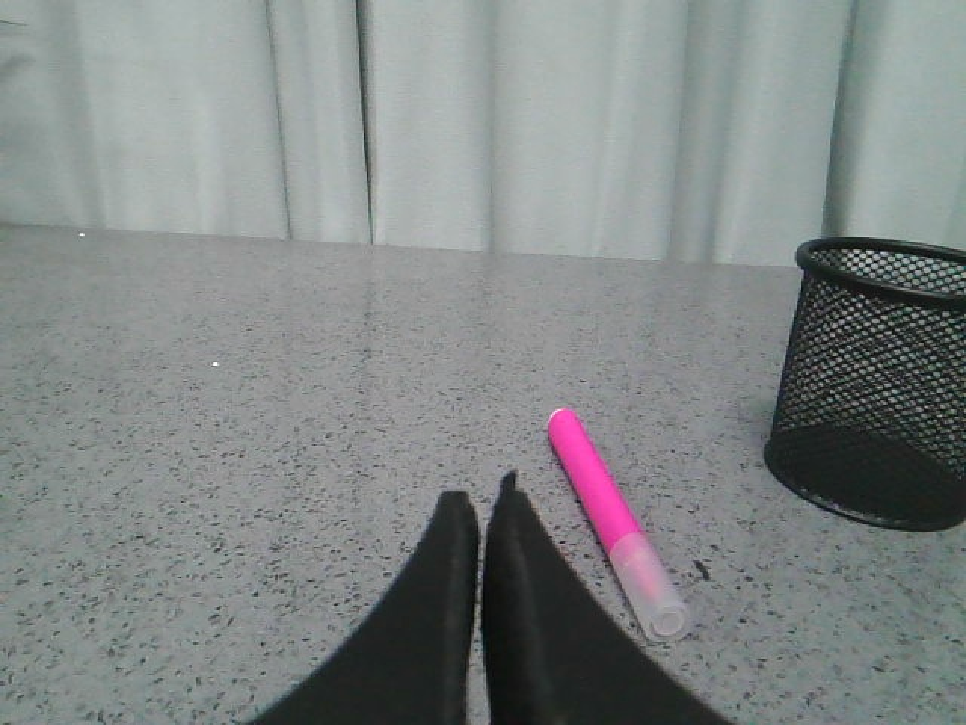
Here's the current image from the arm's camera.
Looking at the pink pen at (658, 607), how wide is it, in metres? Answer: 0.014 m.
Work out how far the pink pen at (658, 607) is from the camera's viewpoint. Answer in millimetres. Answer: 230 mm.
